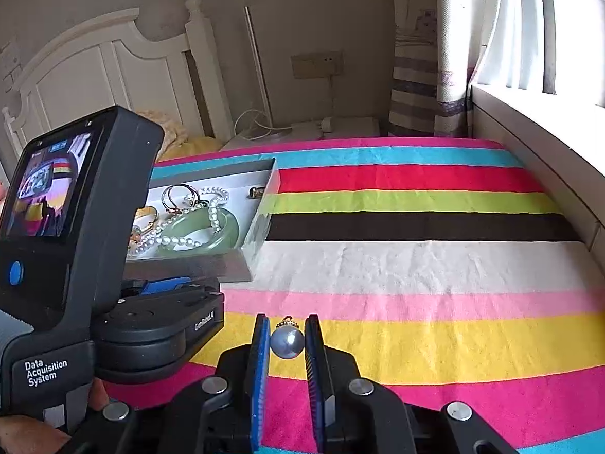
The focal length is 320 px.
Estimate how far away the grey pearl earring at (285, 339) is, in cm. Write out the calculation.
Actual span ≈ 1.4 cm
Opposite edges: (276, 328), (298, 355)
Span in the image = √((298 − 276)² + (355 − 328)²) = 35 px
Depth = focal length × actual span ÷ span in the image = 320 × 1.4 ÷ 35 = 12.8 cm
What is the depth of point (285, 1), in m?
0.83
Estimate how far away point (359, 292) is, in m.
0.21
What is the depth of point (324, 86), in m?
1.00
